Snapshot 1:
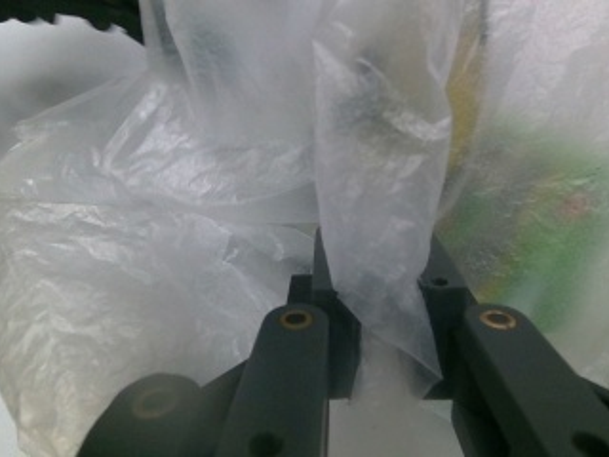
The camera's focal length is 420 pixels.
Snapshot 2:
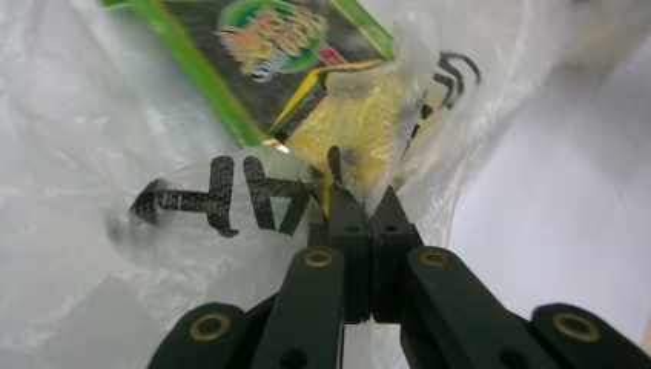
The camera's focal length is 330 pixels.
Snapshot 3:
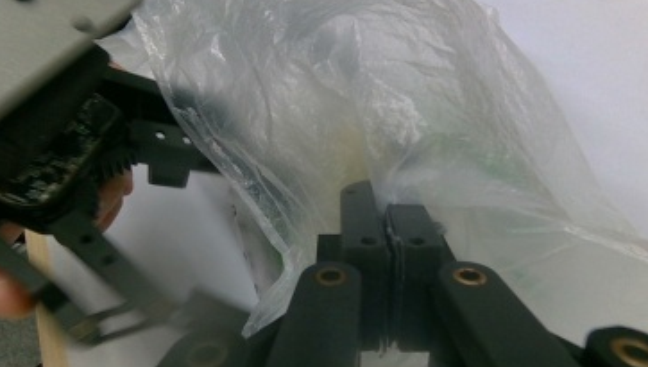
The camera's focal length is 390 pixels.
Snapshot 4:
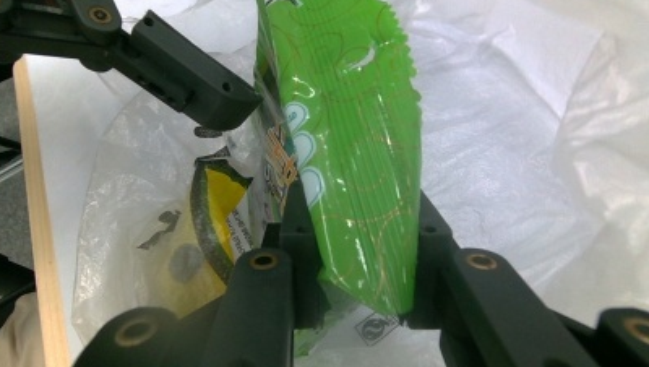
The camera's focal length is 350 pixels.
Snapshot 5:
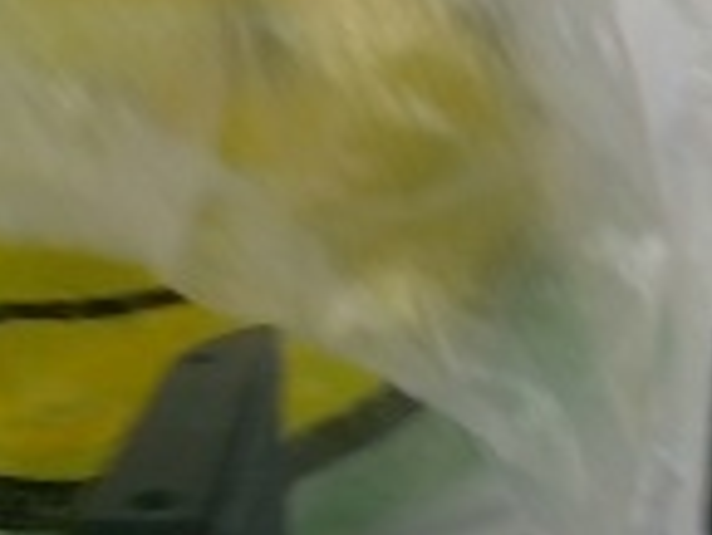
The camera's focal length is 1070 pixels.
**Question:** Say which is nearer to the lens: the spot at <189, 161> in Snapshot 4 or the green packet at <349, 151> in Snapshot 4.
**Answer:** green packet at <349, 151> in Snapshot 4

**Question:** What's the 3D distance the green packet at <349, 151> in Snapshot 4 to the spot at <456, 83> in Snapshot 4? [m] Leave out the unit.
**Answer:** 0.182

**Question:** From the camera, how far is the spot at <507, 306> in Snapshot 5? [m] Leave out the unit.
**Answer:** 0.130

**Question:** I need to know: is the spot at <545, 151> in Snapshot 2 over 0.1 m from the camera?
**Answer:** Yes.

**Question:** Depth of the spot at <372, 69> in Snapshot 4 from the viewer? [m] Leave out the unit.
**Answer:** 0.085

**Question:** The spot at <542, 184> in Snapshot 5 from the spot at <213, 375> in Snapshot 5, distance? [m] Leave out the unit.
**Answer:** 0.062

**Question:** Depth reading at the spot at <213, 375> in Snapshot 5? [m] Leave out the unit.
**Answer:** 0.091

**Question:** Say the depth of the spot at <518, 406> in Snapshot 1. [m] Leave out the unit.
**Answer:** 0.051

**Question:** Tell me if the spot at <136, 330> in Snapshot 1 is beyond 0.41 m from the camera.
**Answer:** No.

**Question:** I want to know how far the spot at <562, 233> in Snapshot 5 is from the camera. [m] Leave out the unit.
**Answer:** 0.136

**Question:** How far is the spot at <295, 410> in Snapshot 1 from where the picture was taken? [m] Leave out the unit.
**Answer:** 0.053

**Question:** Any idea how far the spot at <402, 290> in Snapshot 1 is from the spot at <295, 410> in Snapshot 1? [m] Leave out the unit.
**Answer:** 0.041

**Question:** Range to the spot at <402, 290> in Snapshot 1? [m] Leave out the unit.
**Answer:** 0.086

